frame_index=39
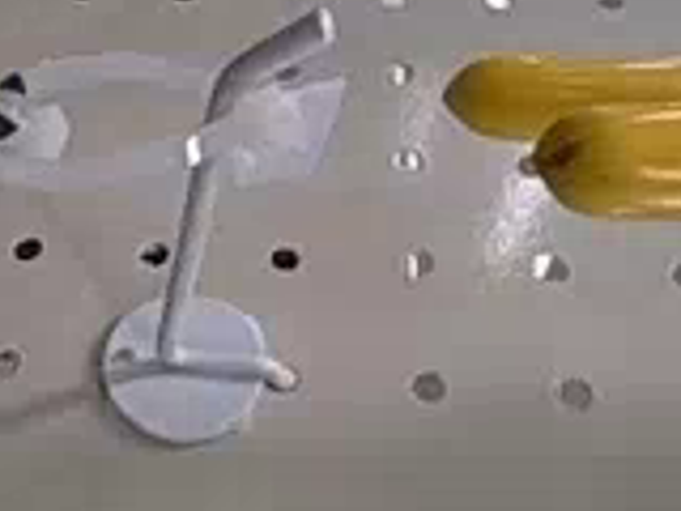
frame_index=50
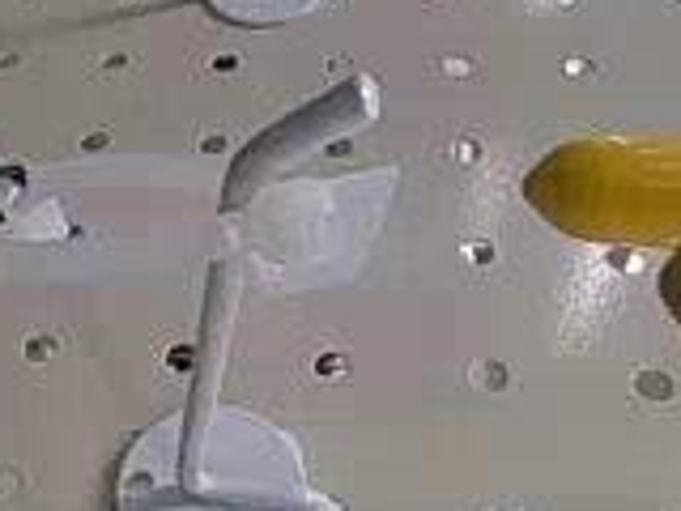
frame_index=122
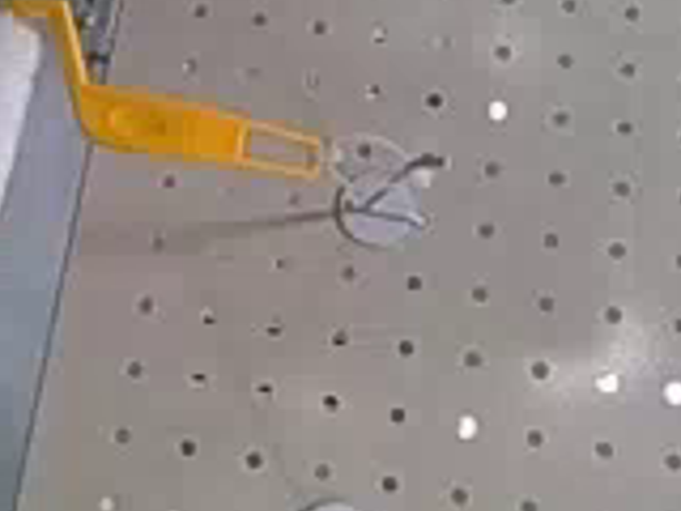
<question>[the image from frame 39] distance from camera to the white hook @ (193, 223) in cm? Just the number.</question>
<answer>14.1</answer>
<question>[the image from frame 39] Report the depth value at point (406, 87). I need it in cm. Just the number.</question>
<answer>23.8</answer>
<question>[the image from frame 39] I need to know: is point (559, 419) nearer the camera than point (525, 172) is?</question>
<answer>yes</answer>
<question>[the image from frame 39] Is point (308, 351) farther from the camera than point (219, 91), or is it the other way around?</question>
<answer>point (308, 351)</answer>
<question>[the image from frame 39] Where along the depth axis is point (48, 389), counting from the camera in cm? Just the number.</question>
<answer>18.3</answer>
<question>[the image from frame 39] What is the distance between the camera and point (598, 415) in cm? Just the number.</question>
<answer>19.4</answer>
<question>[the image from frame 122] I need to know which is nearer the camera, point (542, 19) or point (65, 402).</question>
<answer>point (65, 402)</answer>
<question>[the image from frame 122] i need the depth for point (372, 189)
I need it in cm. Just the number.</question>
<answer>42.7</answer>
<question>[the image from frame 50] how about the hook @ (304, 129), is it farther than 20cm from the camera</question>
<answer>no</answer>
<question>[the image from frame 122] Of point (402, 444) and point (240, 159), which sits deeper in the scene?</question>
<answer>point (402, 444)</answer>
